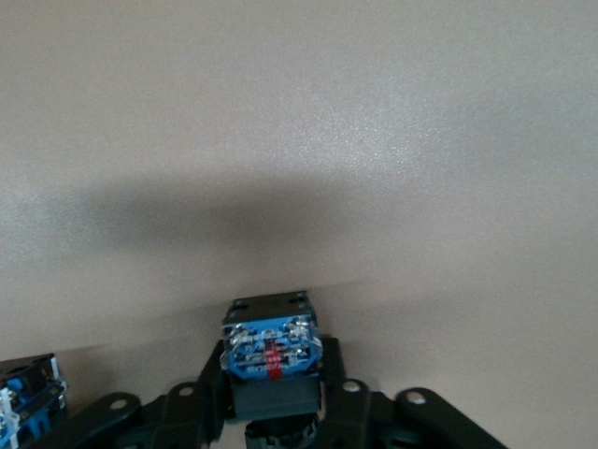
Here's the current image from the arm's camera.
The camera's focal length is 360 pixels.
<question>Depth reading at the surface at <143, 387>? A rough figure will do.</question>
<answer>0.16 m</answer>
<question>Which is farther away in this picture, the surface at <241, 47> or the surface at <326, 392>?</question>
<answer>the surface at <241, 47></answer>
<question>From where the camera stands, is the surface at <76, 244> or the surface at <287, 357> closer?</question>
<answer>the surface at <287, 357></answer>
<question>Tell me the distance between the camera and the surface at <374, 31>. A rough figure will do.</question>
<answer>0.14 m</answer>
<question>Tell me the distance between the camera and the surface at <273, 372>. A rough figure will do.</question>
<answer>0.13 m</answer>
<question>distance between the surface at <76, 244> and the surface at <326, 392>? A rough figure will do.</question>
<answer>0.12 m</answer>
